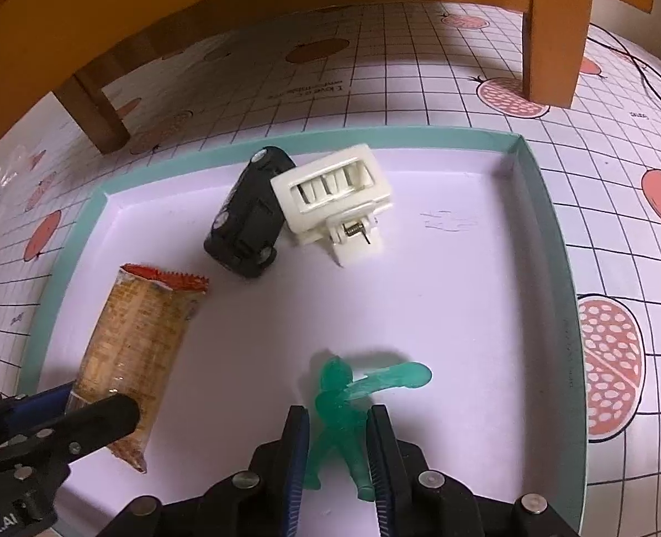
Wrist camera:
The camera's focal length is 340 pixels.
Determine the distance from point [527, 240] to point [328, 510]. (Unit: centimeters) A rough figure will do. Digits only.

15

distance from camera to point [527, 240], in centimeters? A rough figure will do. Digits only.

14

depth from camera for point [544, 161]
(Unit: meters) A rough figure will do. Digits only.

0.18

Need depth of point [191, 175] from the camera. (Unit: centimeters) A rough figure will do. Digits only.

21

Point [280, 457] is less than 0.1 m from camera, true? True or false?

true

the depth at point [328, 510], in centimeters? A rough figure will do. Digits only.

11

